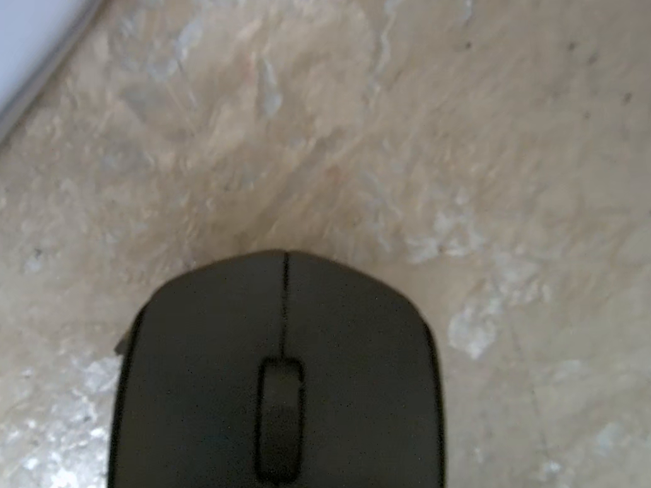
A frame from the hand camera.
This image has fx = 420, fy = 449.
Give me the depth of the surface at (564,342). I need it in cm. Number only. 9.6
Which is nearest the camera out of the surface at (218,139) and the surface at (598,477)? surface at (218,139)
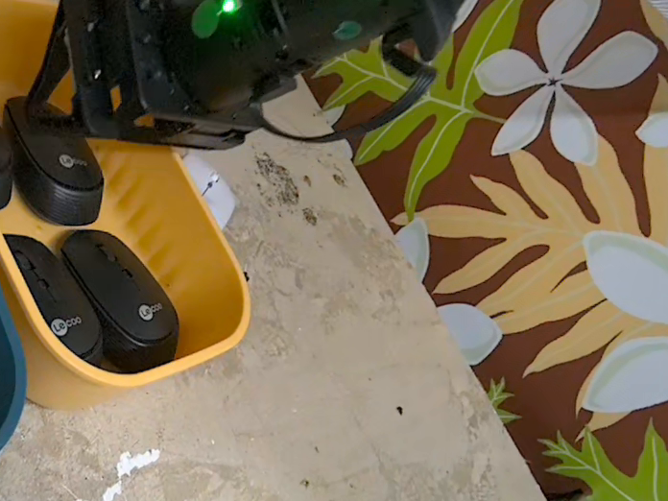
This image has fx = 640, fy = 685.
Give me the depth of the surface at (214,405). I need it in cm. Number only. 42.5
Which is nearest the camera out of the surface at (1,25) and the surface at (375,500)? surface at (1,25)
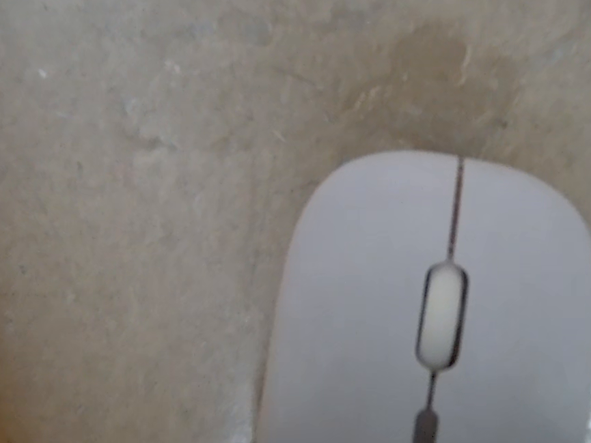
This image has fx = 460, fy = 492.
Give me the depth of the surface at (530,12). I need it in cm. Number only. 7.8
Which is nearest the camera out of the surface at (98,408) and the surface at (529,129)? surface at (529,129)
